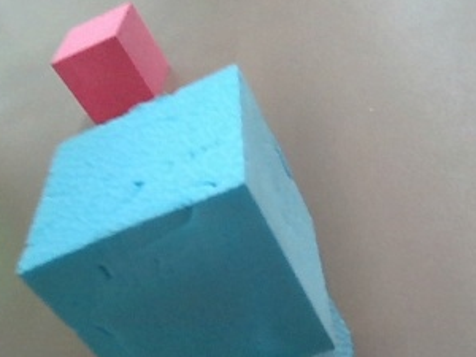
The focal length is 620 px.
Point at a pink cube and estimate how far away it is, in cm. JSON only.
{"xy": [110, 61], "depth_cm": 45.9}
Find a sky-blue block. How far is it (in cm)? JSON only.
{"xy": [170, 248], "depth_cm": 14.2}
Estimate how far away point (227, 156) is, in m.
0.141
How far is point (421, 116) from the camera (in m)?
0.330
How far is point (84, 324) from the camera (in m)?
0.156
